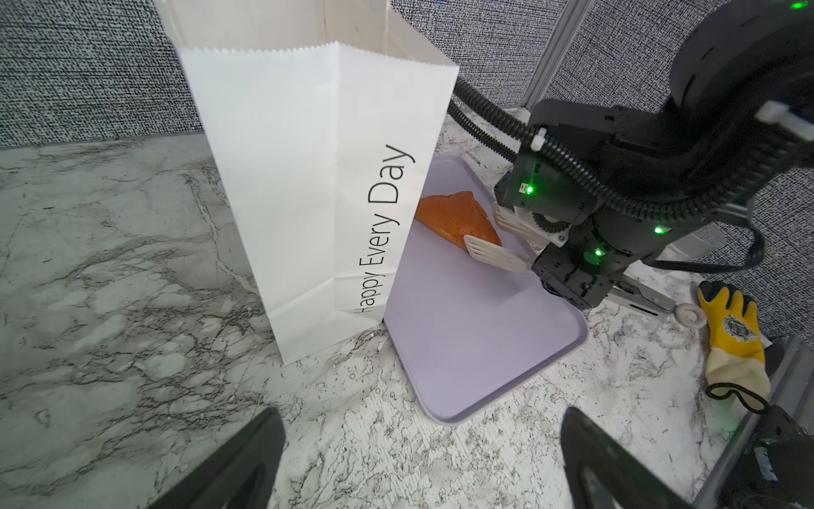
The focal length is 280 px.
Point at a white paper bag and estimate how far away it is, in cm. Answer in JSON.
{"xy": [320, 85], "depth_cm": 11.4}
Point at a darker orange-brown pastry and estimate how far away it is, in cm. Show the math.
Location: (453, 214)
Endpoints: (452, 194), (460, 247)
Size in pixels = sqrt((460 - 452)^2 + (247 - 194)^2) = 54 px
Real size ≈ 7.8 cm
Depth = focal length * real size / size in pixels = 280 * 7.8 / 54 = 40.4 cm
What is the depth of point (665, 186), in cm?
16.6
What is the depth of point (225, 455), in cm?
7.1
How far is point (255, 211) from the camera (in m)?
0.138
